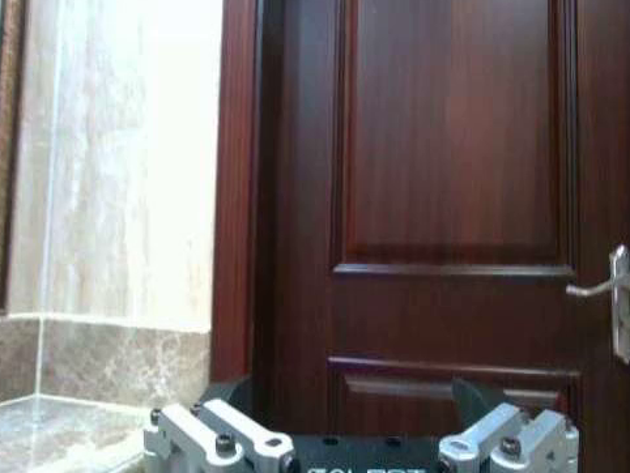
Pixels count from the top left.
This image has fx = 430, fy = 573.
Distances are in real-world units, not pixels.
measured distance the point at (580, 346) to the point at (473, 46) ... 18.2 in
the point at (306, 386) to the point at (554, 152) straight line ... 22.6 in
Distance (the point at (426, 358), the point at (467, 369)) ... 2.9 in
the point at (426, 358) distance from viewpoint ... 31.0 in
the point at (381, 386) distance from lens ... 31.7 in
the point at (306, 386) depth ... 33.0 in
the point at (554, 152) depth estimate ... 30.1 in
